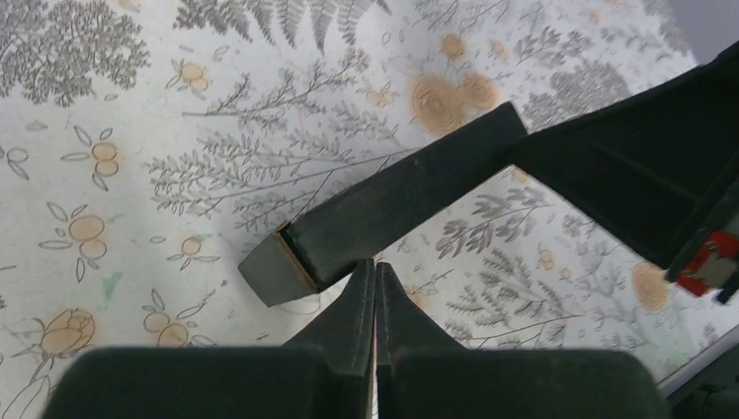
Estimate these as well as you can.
Find the distance between the point at 634,26 and the point at 273,287. Answer in millimeters. Leave out the unit.

453

What's the depth to the point at 126,184? Answer in millimeters. Leave out the unit.

199

Next, the distance between the point at 179,246 and the point at 126,184. Answer in millimeters. Leave out the unit.

37

Find the real distance, not the image one, between the point at 130,125 and the point at 628,286. Answer in millimeters. Leave out the unit.

344

